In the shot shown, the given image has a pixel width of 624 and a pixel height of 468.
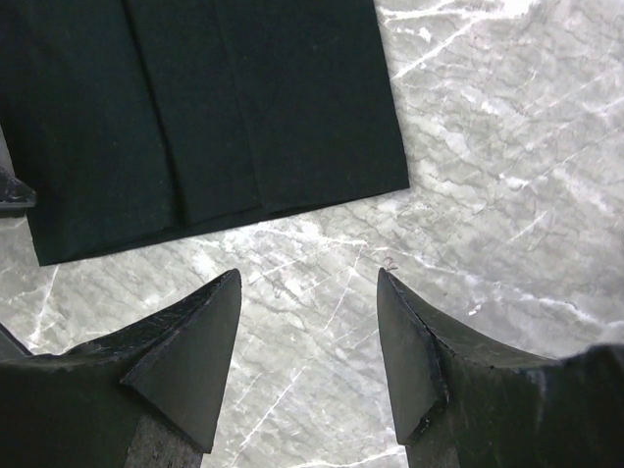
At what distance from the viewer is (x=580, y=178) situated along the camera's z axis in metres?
0.22

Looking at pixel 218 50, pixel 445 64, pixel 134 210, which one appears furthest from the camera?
pixel 134 210

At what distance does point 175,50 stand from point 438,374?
0.27m

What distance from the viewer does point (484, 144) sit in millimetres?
233

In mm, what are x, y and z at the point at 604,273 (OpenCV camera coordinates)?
(177, 24, 227)

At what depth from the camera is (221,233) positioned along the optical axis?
280 millimetres

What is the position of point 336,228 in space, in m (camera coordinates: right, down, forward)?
(0.016, -0.004, 0.260)

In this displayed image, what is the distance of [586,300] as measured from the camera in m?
0.23

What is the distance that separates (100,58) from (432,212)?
258 millimetres

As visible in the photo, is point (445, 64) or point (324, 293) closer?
point (445, 64)

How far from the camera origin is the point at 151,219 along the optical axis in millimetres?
287

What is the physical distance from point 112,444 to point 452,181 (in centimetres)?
22.4

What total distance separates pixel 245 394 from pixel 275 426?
3.2 centimetres

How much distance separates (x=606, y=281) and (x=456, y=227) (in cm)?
9.4

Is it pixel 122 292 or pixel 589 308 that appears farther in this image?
pixel 122 292

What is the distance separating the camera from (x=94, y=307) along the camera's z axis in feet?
1.03

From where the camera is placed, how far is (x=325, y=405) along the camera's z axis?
0.919ft

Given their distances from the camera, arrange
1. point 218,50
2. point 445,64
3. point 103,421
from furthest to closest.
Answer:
point 218,50
point 445,64
point 103,421

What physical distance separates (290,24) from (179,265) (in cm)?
18.6

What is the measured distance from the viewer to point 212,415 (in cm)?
11.5

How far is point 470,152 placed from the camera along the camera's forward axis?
0.23 m

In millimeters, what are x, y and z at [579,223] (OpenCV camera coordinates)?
(161, -6, 226)
